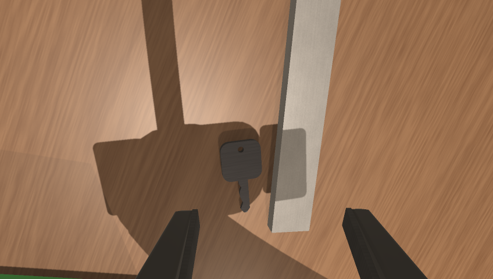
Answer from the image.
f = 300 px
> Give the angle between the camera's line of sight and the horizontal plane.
approx. 71°
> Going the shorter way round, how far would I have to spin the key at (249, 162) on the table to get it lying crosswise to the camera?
approx. 86°
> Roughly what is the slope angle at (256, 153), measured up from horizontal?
approx. 0°
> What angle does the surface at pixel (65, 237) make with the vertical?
approx. 90°
